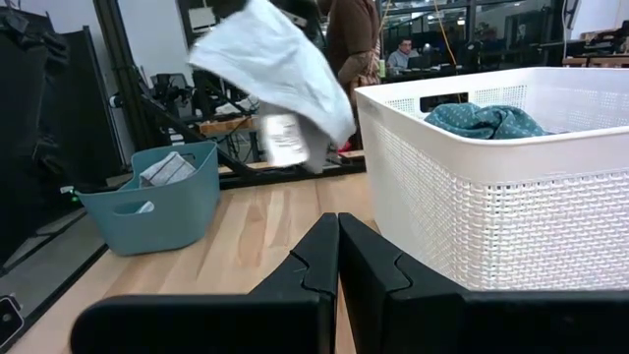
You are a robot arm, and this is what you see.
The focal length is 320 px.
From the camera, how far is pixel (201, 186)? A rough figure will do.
About 54 centimeters from the camera.
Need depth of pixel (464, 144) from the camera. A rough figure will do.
Around 17 centimeters.
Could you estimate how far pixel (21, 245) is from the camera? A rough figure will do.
I'd say 238 centimeters.
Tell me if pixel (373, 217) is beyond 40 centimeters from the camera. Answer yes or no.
Yes.
